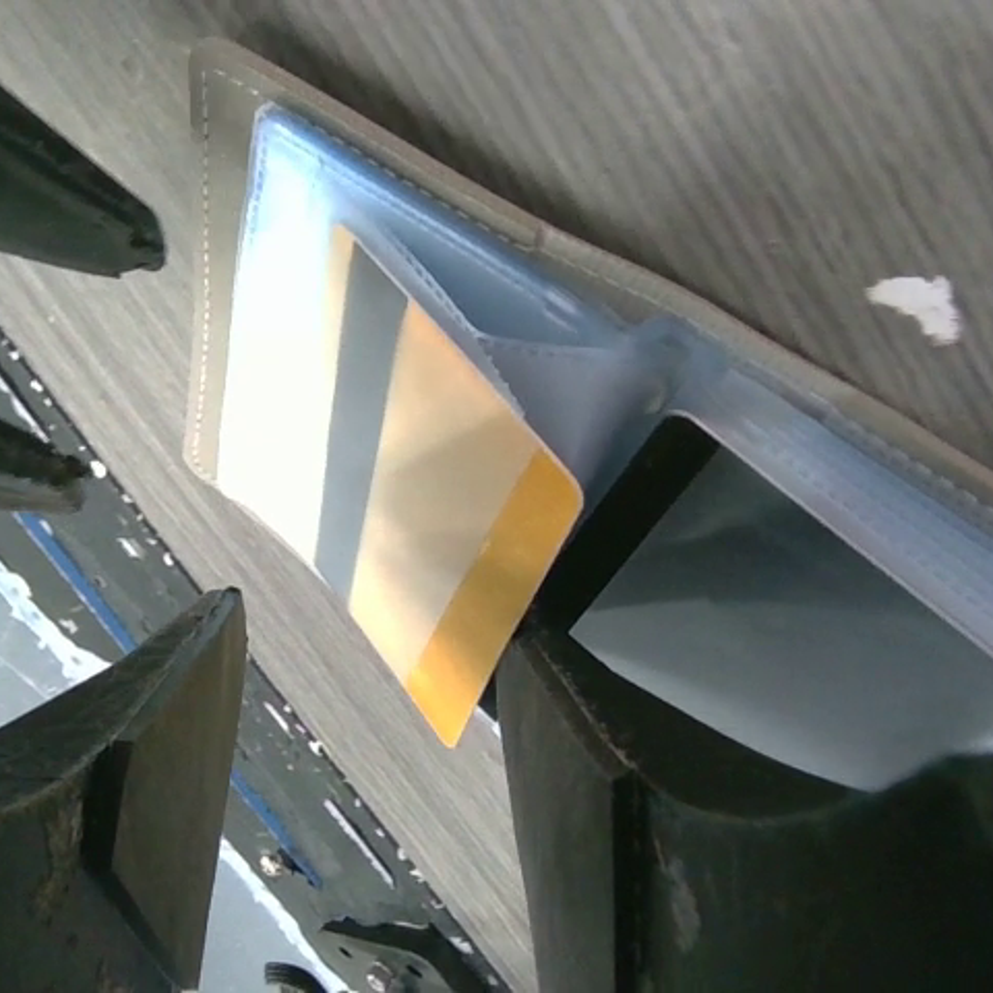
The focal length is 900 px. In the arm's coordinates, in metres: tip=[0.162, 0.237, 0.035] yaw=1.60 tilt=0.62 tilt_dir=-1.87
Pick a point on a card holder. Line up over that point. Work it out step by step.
Card holder: at (801, 619)
Going straight down, the gripper lands at: (388, 592)
Offset right in the image ≈ 0.060 m
Offset up in the image ≈ 0.014 m, ignoring height (the point only appears below the landing spot because of the viewpoint)
Image right, in the arm's axes = (cos(yaw), sin(yaw)) = (cos(1.60), sin(1.60)) = (-0.029, 1.000)
Image up, in the arm's axes = (-sin(yaw), cos(yaw)) = (-1.000, -0.029)
Move = offset right · image right + offset up · image up = 0.060 · (-0.029, 1.000) + 0.014 · (-1.000, -0.029) = (-0.016, 0.060) m
Goal = tip + move = (0.162, 0.237) + (-0.016, 0.060) = (0.146, 0.297) m
Distance to move = √((-0.016)² + 0.060²) = 0.062 m
Already lined up (within 0.02 m)? 0.062 ≥ 0.02, so no
